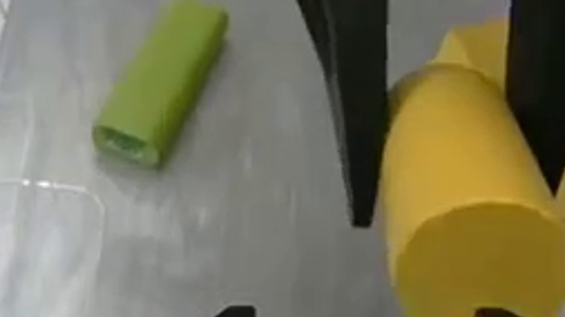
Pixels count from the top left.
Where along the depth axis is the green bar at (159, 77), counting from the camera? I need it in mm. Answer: 267 mm or so.
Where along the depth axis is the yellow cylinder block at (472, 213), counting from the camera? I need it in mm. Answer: 111 mm or so.
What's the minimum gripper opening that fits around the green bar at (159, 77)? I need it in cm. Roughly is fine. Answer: About 3 cm, judging by the image.
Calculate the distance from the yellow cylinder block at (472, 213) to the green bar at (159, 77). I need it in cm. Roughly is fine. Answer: I'd say 18 cm.
